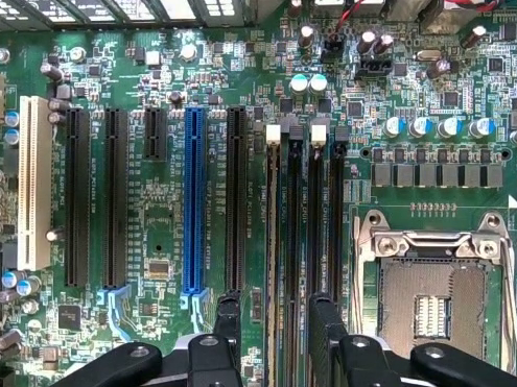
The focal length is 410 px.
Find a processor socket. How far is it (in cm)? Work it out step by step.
Pixel: (436, 297)
Edges: (350, 290), (515, 293)
Size in the image = √((515 - 350)² + (293 - 290)²) = 165 px
Physical size ≈ 7.6 cm
Distance = focal length × physical size / size in the image = 410 × 7.6 / 165 = 18.9 cm
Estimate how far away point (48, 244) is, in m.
0.209
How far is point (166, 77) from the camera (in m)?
0.209
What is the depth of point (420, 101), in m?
0.199
